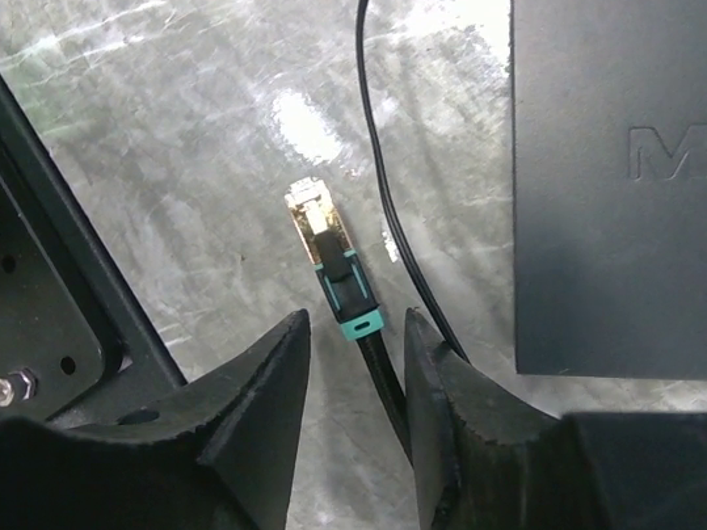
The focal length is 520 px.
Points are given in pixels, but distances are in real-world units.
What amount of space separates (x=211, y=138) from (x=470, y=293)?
0.09 metres

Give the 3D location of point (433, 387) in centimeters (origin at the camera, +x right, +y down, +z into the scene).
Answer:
(1.4, 2.1, 8.9)

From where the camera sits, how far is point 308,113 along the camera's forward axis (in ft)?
0.51

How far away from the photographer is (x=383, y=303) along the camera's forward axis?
0.15 m

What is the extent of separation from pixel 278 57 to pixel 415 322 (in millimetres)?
89

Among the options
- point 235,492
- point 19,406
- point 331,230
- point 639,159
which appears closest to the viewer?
point 235,492

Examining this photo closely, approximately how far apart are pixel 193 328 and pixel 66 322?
0.04m

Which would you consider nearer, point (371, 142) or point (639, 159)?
point (639, 159)

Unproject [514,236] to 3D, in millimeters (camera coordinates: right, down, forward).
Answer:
(38, -7, 119)

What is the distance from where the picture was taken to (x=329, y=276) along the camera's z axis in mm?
132

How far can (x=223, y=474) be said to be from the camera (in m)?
0.07

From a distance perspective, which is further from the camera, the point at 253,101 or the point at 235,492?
the point at 253,101

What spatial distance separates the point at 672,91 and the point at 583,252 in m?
0.04

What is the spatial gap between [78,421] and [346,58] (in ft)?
0.51

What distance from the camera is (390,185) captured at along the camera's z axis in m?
0.15

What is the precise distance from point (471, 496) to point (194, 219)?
0.452 ft

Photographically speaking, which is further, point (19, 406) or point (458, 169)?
point (19, 406)

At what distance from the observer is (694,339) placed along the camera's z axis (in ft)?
0.36

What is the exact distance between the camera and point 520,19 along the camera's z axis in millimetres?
113

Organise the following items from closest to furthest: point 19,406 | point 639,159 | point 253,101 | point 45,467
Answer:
point 45,467, point 639,159, point 253,101, point 19,406

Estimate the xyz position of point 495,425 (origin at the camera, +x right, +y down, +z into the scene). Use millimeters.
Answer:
(19, 22, 70)

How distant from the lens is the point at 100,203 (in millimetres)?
177

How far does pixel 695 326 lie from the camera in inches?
4.30
